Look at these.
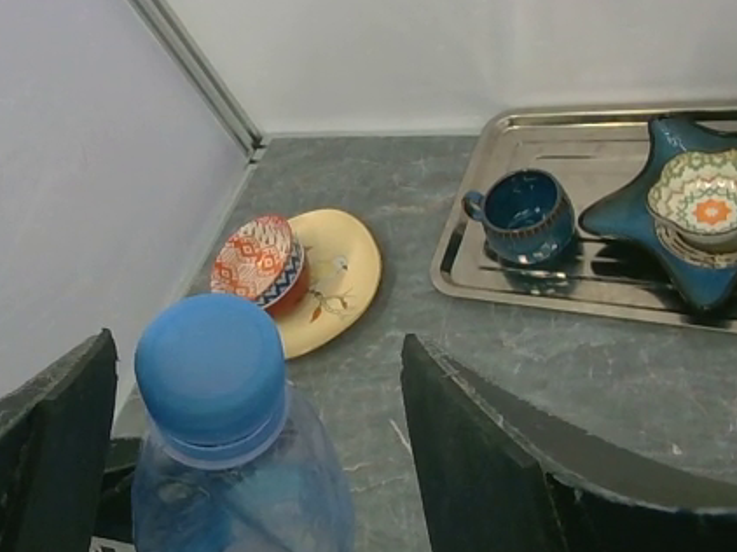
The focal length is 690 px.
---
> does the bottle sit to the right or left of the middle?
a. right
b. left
b
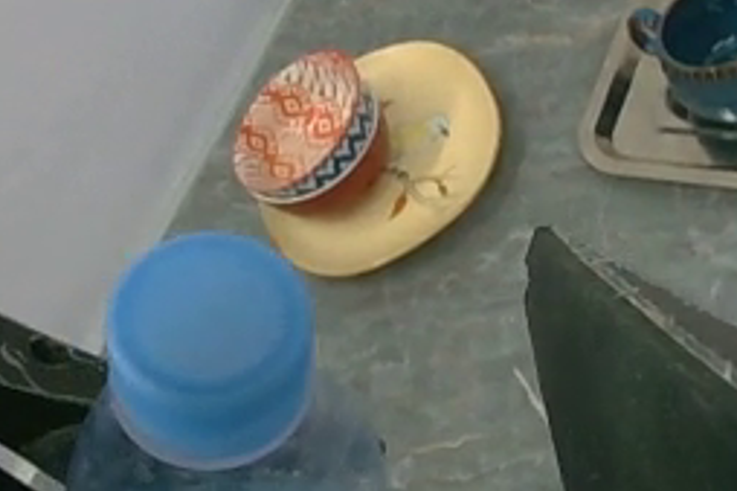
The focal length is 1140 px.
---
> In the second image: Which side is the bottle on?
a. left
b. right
a
